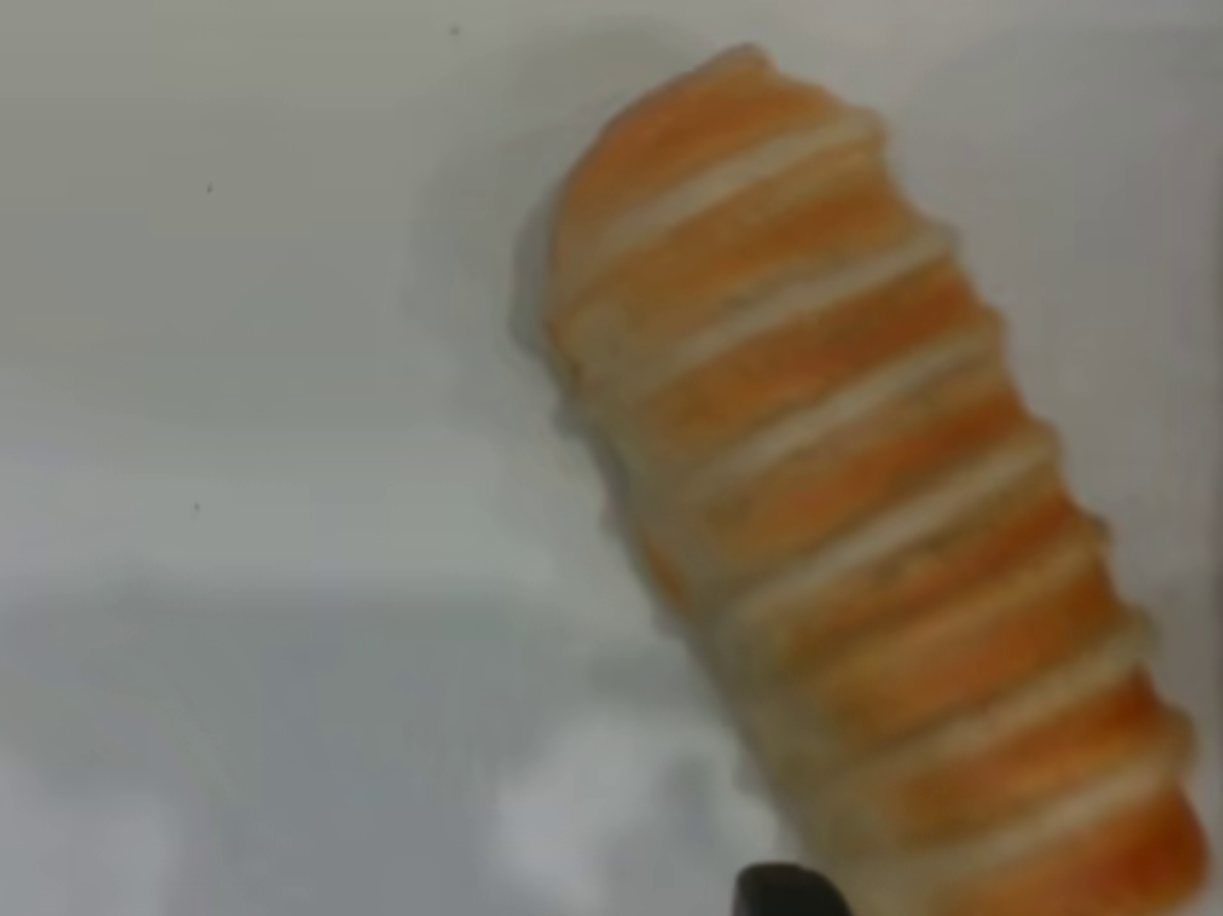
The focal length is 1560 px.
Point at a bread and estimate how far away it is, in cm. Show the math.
Position in the image: (871, 500)
Edge pixels: (681, 626), (1053, 433)
Size in the image = sqrt((1053 - 681)**2 + (626 - 433)**2) = 419 px
Real size ~ 6.4 cm
Depth = focal length * real size / size in the image = 1560 * 6.4 / 419 = 23.8 cm
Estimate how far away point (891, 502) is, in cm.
22.5
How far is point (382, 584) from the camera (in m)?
0.254
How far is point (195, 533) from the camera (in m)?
0.250
